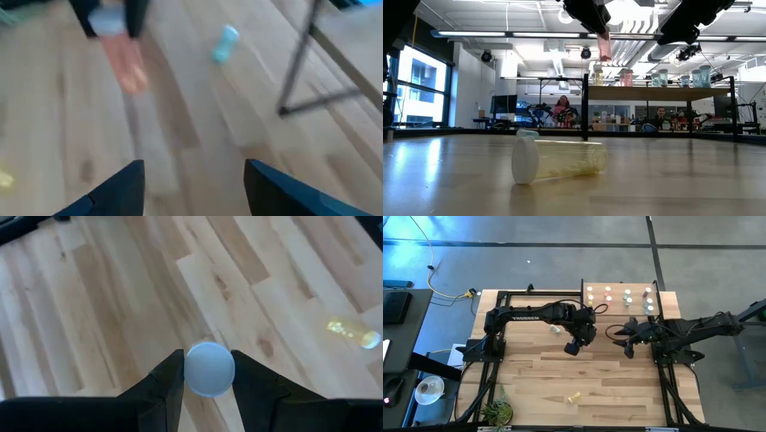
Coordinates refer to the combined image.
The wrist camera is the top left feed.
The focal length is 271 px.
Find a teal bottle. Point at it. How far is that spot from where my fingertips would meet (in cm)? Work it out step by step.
Where the fingertips would meet: at (200, 169), depth ≈ 10.9 cm
Teal bottle: at (225, 42), depth ≈ 43.7 cm
Ahead = object depth - fingertip depth = 43.7 - 10.9 = 32.8 cm
Right of the fingertips ≈ 7.3 cm
Down from the fingertips ≈ -14.8 cm
Total distance = sqrt(ahead^2 + right^2 + down^2) = sqrt(32.8^2 + 7.3^2 + (-14.8)^2) = 36.7 cm
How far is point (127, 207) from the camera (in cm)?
7.7
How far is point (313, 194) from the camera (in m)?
0.074
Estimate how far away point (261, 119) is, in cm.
36.9
